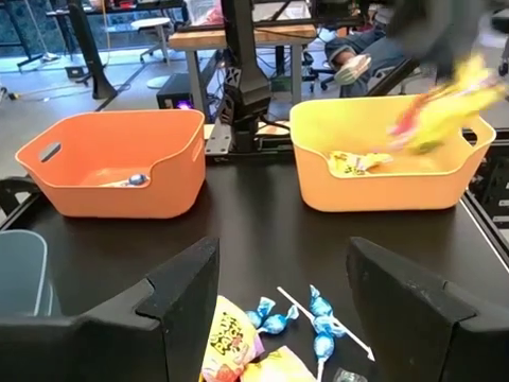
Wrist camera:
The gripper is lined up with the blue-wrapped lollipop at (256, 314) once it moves 0.8 centimeters to the left and 20.2 centimeters down.
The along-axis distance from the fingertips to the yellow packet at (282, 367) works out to 15.0 centimeters.
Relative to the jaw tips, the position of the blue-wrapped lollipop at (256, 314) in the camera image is lower.
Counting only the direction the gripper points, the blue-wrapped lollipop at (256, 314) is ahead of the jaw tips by 21.9 centimeters.
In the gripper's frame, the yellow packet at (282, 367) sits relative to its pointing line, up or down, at 20.6 centimeters down.
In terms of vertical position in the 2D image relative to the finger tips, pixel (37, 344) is further down.
